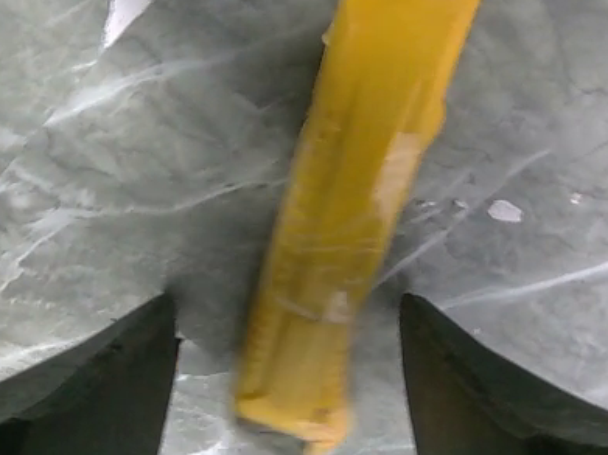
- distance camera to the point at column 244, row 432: 18 centimeters
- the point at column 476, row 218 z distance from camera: 14 centimeters
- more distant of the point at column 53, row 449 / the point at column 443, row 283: The point at column 443, row 283
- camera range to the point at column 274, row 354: 14 centimeters
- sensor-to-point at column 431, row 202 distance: 13 centimeters
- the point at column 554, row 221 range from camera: 14 centimeters
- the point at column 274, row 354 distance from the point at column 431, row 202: 5 centimeters
